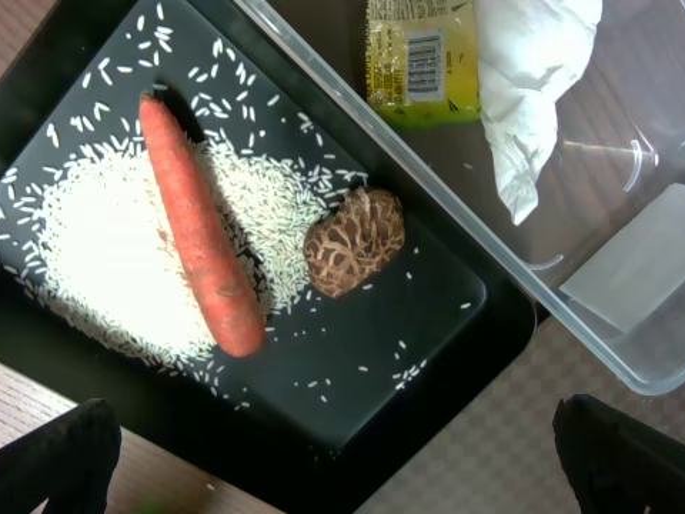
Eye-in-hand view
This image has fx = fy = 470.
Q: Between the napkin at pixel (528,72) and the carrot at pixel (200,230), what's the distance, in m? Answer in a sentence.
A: The 3D distance between the napkin at pixel (528,72) and the carrot at pixel (200,230) comes to 0.177 metres.
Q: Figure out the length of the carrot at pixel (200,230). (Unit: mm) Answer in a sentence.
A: The longest side of the carrot at pixel (200,230) is approximately 132 millimetres.
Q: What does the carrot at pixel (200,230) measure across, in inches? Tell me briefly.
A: The carrot at pixel (200,230) has a width of 0.9 inches.
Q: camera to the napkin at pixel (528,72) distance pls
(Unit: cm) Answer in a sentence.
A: The camera sees the napkin at pixel (528,72) at a depth of 22.6 centimetres.
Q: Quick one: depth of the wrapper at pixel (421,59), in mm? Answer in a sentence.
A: From the lens, the wrapper at pixel (421,59) is about 209 millimetres away.
